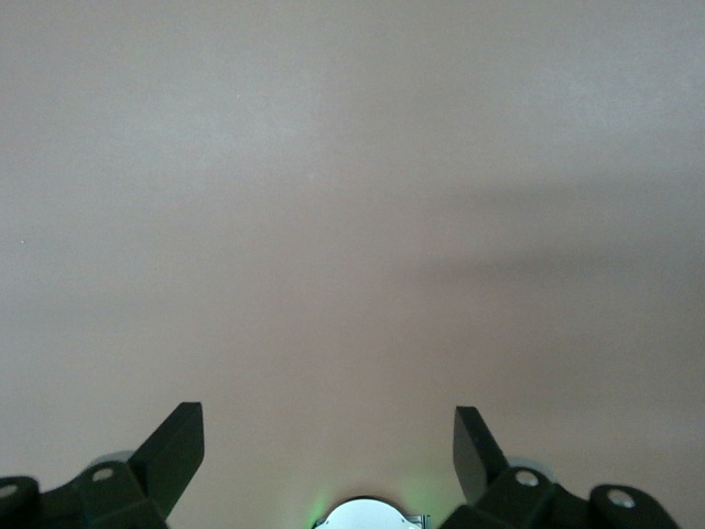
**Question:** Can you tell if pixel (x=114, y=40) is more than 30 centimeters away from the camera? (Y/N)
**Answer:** Y

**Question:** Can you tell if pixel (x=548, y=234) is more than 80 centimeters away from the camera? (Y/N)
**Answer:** N

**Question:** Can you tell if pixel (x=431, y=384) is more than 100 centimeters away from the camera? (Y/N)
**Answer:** N

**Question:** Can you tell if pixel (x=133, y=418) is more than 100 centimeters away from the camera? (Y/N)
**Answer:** N

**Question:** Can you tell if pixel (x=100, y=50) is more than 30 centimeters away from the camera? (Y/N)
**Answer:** Y

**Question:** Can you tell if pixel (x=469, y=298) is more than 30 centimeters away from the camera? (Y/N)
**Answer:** Y

